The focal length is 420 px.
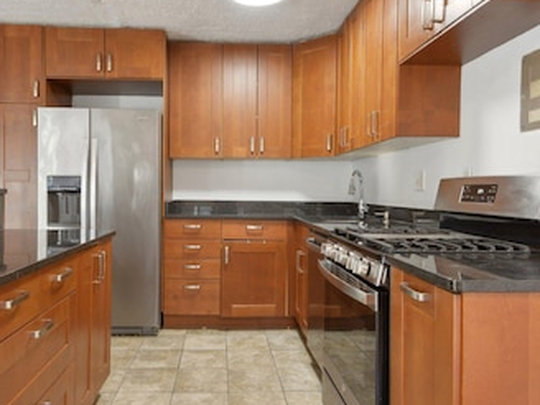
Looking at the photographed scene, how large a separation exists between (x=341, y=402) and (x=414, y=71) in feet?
5.47

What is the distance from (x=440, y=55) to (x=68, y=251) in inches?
74.6

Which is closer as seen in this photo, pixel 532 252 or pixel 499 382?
pixel 499 382

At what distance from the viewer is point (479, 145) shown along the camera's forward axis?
2.18 meters

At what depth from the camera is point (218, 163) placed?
3.87 meters

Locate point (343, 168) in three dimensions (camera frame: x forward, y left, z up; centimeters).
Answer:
(402, -65, 32)

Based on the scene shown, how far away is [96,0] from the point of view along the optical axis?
2634 millimetres

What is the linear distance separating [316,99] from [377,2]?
3.58ft

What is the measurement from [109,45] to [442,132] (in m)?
2.43

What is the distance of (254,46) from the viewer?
357 cm

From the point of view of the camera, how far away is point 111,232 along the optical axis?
7.15ft

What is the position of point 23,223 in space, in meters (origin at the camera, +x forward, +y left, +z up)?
(3.02, 1.91, -0.16)

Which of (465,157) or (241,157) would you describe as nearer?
(465,157)

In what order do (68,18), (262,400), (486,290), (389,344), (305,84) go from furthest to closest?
(305,84), (68,18), (262,400), (389,344), (486,290)

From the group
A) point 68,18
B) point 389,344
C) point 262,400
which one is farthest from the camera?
point 68,18

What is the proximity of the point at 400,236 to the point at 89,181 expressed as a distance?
2235mm

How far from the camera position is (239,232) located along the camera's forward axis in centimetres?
330

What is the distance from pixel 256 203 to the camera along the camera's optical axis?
155 inches

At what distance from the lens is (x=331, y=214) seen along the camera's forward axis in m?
3.99

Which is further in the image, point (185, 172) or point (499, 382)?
point (185, 172)

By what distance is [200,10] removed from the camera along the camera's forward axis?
9.42ft

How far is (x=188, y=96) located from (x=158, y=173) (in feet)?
2.59

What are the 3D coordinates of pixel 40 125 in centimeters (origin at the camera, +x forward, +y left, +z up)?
(293, 173, 57)
